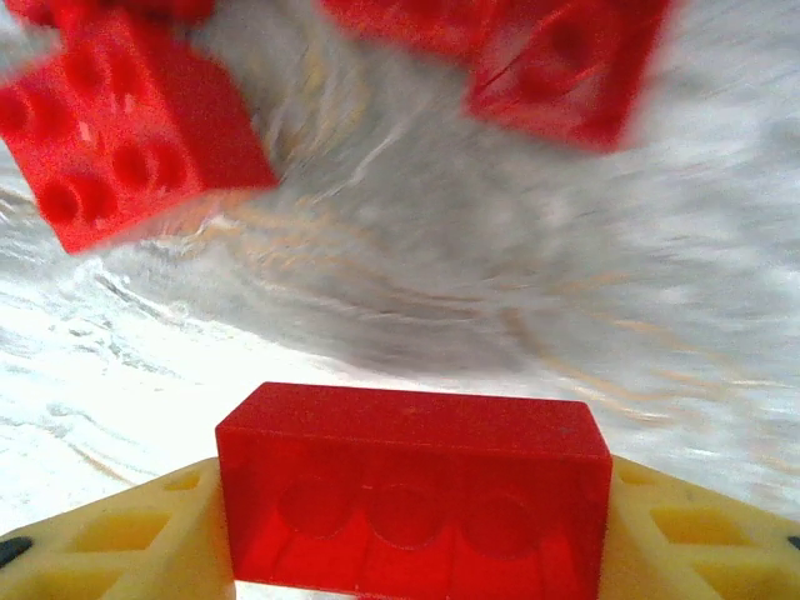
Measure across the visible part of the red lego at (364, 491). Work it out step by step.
True size ≈ 6.0 cm
Opposite edges: (223, 483), (606, 507)
Apparent size = √((606 - 223)² + (507 - 483)²) = 384 px
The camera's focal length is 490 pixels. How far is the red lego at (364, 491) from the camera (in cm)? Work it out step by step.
Depth = focal length · true size / apparent size = 490 · 6.0 / 384 = 7.7 cm
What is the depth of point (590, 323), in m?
0.123
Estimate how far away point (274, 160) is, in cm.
12.0
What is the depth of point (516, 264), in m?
0.121
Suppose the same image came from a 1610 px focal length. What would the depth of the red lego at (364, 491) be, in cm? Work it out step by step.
Depth = focal length · true size / apparent size = 1610 · 6.0 / 384 = 25.2 cm
